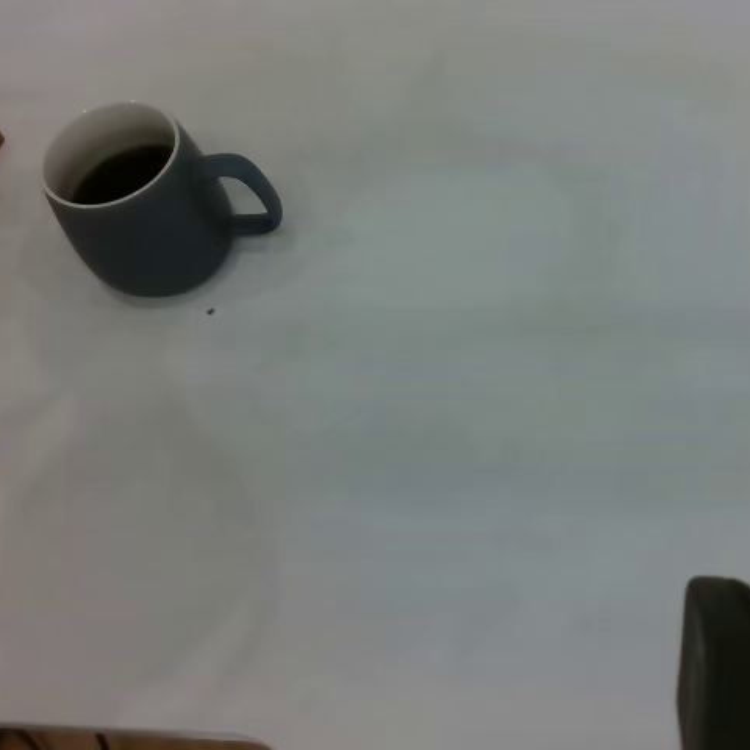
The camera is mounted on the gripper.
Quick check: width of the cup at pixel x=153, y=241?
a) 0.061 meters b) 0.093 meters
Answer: b)
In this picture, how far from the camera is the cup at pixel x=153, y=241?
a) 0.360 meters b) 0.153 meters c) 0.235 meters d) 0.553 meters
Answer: d)
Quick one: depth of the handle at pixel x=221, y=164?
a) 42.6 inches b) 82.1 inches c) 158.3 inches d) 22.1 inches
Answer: d)
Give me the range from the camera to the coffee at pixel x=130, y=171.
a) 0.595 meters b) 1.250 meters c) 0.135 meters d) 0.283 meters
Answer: a)
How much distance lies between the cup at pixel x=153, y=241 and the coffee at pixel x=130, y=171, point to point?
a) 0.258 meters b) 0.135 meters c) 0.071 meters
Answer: c)
